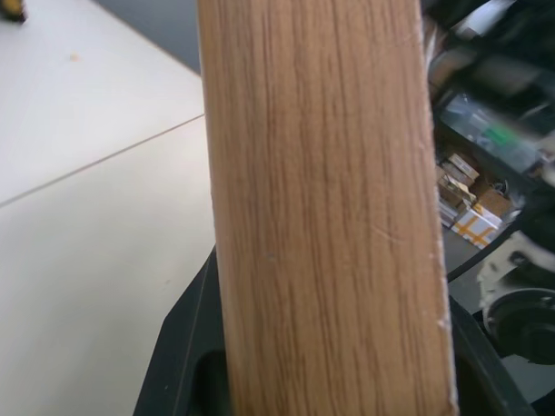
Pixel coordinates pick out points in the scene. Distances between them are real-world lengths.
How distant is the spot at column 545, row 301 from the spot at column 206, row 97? Just about 270 millimeters.
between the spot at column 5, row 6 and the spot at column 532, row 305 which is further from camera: The spot at column 5, row 6, by depth.
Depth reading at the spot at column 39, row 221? It's roughly 263 millimeters from the lens.
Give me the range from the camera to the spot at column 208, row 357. Maybe 62 millimeters.
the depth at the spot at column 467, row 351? The camera is 67 millimeters from the spot at column 467, row 351.
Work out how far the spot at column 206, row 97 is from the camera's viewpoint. It's roughly 63 millimeters from the lens.
